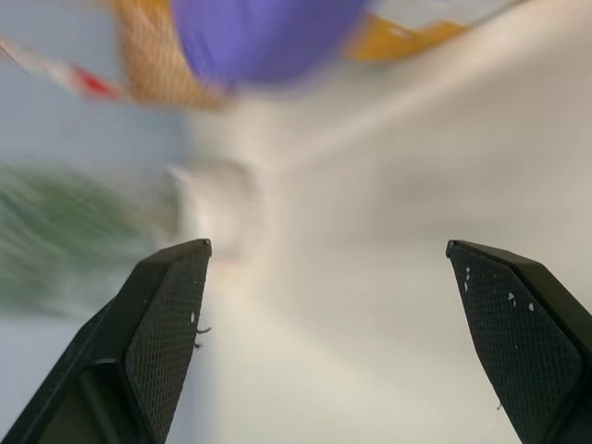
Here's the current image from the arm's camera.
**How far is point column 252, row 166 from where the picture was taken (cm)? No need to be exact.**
~43 cm

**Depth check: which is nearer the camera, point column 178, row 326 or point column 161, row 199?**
point column 178, row 326

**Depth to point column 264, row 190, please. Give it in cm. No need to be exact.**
~41 cm

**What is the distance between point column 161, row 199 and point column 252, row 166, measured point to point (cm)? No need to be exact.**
~11 cm

